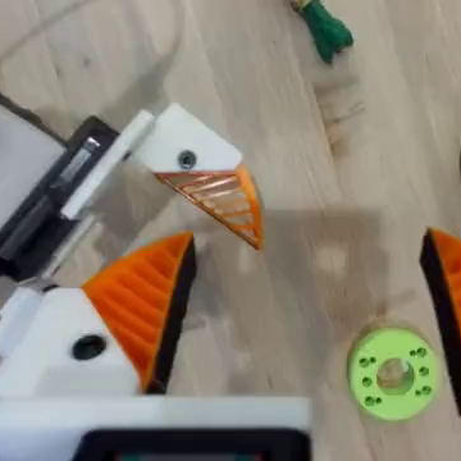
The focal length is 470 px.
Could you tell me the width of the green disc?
9.2 cm
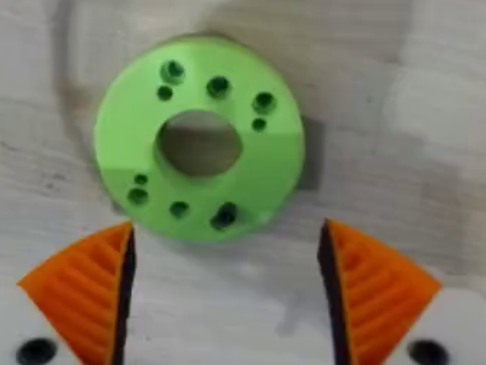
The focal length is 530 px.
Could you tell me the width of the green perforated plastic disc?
8.6 cm
